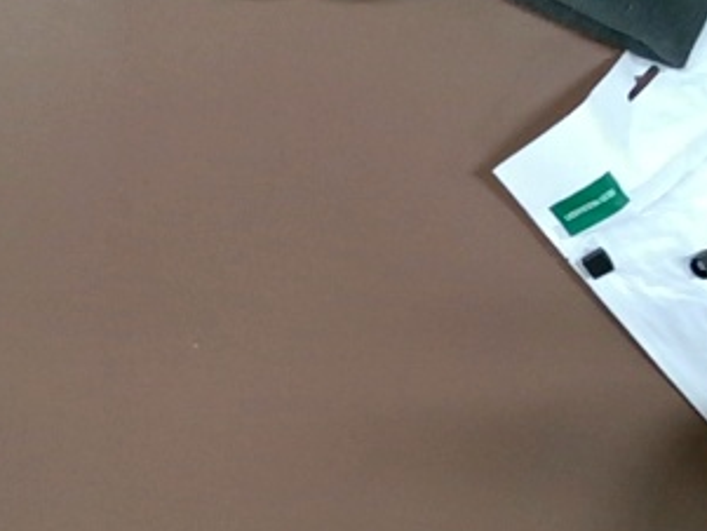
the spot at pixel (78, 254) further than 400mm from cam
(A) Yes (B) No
(A)
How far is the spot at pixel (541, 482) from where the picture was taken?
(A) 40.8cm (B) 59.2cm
(B)
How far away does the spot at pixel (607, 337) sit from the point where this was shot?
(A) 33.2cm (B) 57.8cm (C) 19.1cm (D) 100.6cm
(B)
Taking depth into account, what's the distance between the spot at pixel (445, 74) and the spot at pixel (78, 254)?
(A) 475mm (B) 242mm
(B)
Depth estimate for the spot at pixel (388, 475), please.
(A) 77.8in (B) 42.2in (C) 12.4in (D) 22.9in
(D)
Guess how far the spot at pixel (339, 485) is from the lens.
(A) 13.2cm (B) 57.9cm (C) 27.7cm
(B)
